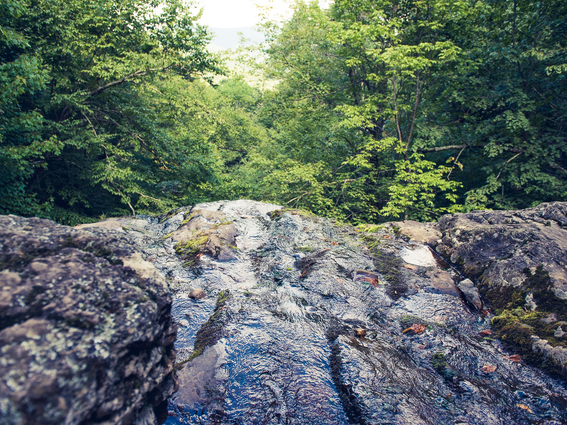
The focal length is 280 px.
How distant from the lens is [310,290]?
434cm

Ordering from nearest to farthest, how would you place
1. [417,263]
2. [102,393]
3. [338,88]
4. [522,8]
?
[102,393] < [417,263] < [522,8] < [338,88]

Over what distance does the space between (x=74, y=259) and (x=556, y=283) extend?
17.7 feet

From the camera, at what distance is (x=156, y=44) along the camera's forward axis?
34.1 feet

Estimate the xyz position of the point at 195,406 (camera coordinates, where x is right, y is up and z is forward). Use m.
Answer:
(-0.76, -1.68, 2.39)

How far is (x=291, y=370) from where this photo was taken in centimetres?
285

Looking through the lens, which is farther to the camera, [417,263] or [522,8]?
[522,8]

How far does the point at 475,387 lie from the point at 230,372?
239 cm

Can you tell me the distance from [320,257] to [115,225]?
459 cm

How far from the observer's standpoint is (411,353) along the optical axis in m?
3.21

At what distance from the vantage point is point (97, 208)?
37.1 feet

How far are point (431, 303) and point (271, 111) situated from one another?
39.1ft

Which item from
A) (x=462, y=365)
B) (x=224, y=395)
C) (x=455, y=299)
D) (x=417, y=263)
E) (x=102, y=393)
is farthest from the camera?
(x=417, y=263)

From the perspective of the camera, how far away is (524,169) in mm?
9091

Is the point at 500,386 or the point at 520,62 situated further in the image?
the point at 520,62

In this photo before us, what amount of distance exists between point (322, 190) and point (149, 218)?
7.18m

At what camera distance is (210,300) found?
12.9ft

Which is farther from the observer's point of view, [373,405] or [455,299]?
[455,299]

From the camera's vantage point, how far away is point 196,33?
426 inches

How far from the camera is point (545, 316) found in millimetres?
3592

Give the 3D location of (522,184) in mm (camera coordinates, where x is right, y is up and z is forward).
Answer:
(7260, 869, 8870)

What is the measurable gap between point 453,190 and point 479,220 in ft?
13.6

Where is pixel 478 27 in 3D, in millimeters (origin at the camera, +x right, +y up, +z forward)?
(6852, 6530, 10213)
